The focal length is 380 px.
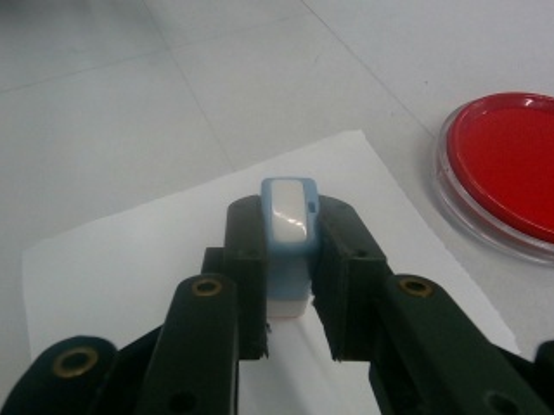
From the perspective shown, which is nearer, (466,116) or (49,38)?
(466,116)

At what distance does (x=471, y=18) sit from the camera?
23.5 cm

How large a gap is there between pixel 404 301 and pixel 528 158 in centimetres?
12.7

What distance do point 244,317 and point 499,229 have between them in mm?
110

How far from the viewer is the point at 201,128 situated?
0.575ft

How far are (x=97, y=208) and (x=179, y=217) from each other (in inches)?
1.35

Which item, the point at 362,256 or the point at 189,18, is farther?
the point at 189,18

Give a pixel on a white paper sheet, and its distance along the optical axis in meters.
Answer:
(137, 260), 0.137 meters

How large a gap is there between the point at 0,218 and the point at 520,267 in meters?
0.202

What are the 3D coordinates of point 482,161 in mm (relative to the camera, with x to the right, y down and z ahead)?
(81, -18, 154)

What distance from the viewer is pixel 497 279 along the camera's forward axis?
0.142 meters

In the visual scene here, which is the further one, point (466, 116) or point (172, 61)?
point (172, 61)

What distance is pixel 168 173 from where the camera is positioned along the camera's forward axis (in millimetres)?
160

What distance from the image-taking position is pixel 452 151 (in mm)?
155

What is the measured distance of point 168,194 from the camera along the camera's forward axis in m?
0.154

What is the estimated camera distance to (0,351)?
118 millimetres

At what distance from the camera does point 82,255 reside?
137 millimetres

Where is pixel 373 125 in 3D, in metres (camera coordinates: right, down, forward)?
(0.045, -0.039, 0.182)
